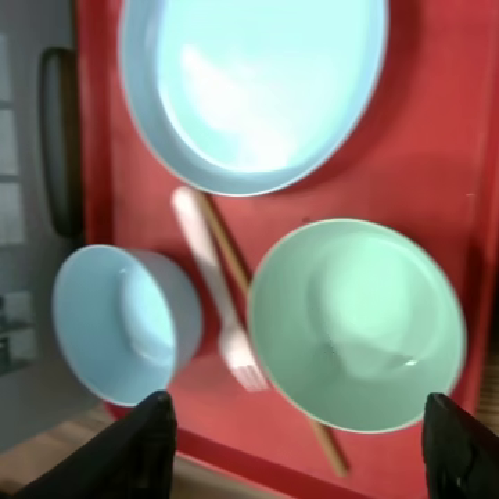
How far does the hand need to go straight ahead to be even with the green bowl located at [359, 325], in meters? 0.168
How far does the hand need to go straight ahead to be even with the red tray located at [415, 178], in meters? 0.181
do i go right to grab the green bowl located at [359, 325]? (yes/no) yes
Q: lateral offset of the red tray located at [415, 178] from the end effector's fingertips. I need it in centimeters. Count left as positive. -6.6
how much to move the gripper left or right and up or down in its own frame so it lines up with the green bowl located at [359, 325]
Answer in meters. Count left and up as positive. (-0.038, -0.091)
